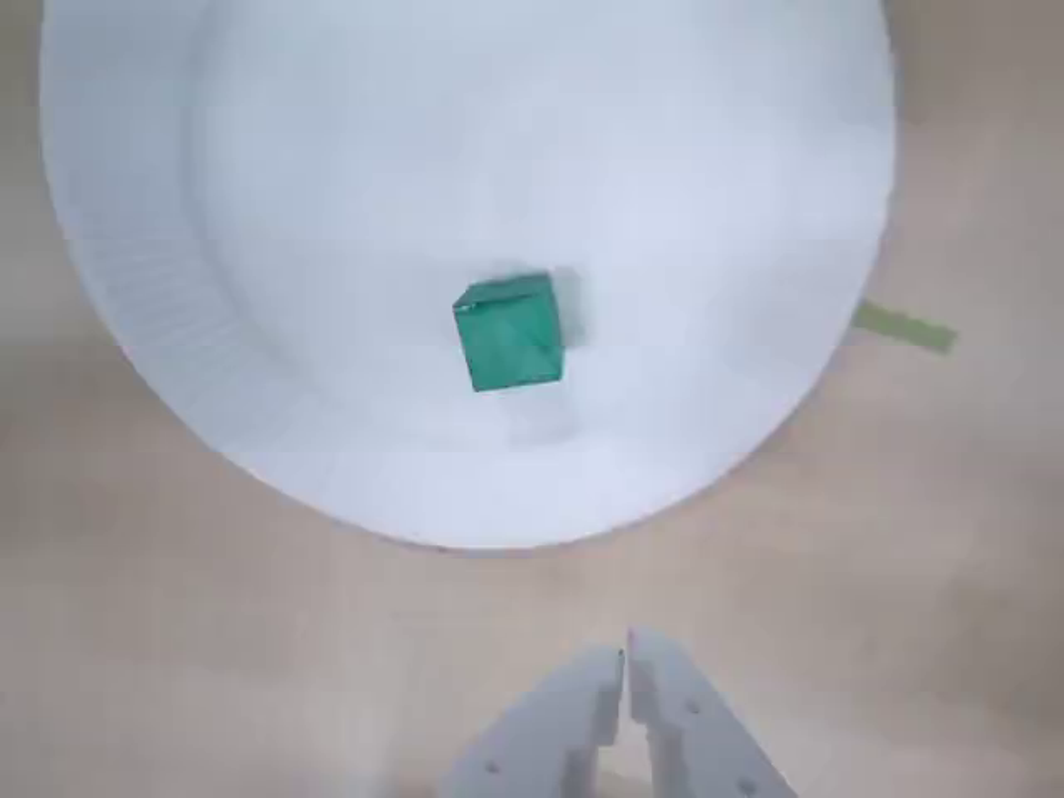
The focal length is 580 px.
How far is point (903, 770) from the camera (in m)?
0.19
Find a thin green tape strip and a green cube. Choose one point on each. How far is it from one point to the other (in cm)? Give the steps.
Thin green tape strip: pixel (906, 328), depth ~ 13.4 cm
Green cube: pixel (509, 331), depth ~ 12.0 cm
Offset across the image ~ 9.2 cm
Depth offset = 13.4 - 12.0 = 1.4 cm
Straight-line distance = sqrt(offset across the image**2 + depth offset**2) = sqrt(9.2**2 + 1.4**2) = 9.3 cm
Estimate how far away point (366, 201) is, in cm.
13.4
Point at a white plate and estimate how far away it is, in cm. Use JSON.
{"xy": [250, 384], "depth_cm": 14.8}
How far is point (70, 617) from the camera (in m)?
0.19
